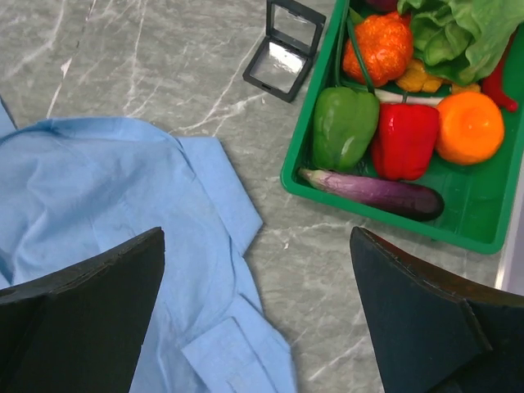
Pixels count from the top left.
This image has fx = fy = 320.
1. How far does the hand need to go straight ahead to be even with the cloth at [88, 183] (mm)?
170 mm
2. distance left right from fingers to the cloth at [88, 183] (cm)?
21.0 cm left
